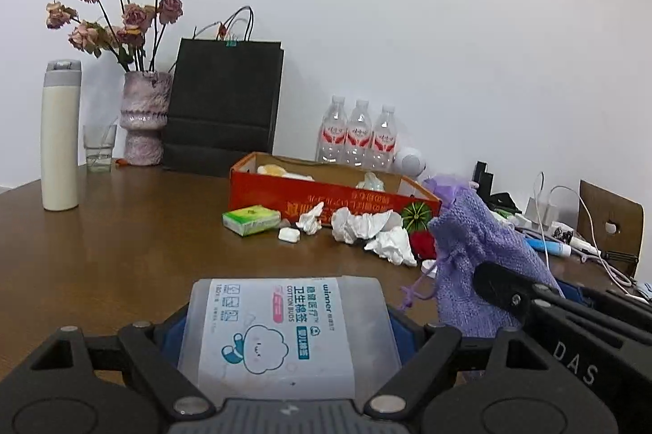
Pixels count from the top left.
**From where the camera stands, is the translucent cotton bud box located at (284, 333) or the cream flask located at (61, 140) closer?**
The translucent cotton bud box is in front.

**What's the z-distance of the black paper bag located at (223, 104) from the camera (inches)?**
I'd say 28.3 in.

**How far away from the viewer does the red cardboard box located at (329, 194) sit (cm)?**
Its depth is about 48.5 cm.

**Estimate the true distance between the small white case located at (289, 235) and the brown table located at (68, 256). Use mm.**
The distance is about 276 mm.

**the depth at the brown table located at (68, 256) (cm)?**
About 30.7 cm from the camera.

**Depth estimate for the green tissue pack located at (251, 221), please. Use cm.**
It's about 43.5 cm away.

